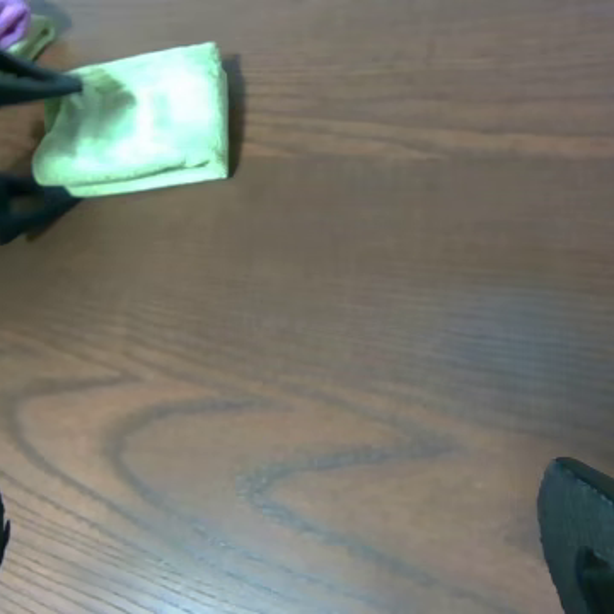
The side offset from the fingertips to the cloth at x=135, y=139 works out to 9.2 centimeters to the left.
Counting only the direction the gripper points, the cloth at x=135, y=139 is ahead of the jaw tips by 34.6 centimeters.
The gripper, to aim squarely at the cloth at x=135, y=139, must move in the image up.
